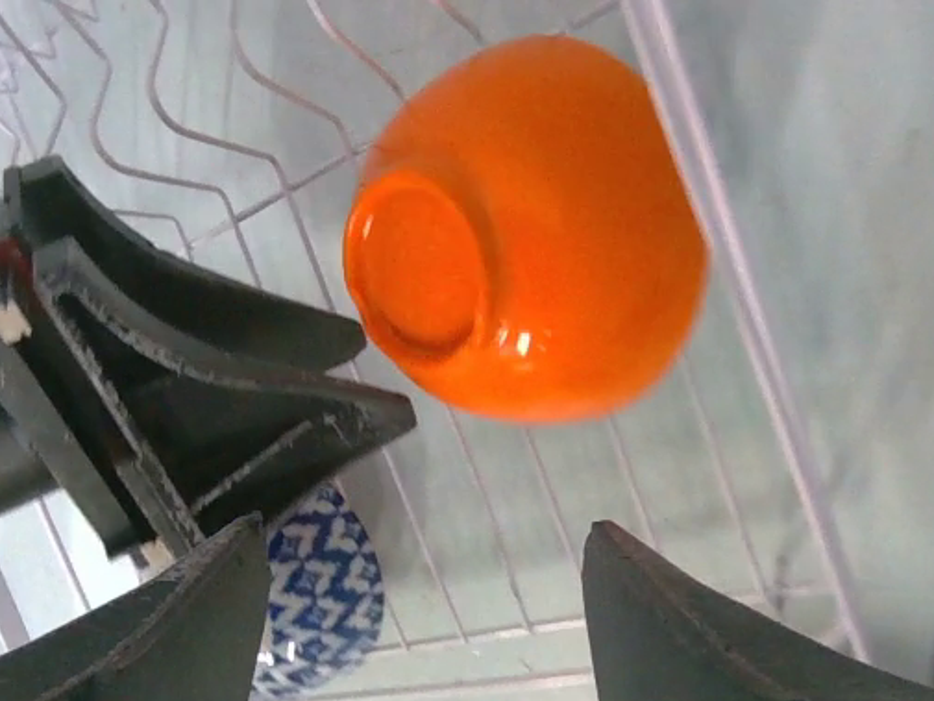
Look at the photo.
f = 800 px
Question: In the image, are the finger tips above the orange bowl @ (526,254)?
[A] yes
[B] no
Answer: B

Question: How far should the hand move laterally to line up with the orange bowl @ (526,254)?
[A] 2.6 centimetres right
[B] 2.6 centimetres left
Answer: A

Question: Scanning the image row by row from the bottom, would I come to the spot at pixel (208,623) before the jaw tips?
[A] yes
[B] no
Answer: A

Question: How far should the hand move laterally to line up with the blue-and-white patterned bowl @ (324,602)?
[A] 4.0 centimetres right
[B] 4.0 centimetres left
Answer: B

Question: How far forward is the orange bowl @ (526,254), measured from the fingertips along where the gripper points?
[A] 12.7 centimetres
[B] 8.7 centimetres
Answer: B

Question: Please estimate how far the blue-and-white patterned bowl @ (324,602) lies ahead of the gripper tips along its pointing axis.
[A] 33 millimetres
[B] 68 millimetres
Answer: B

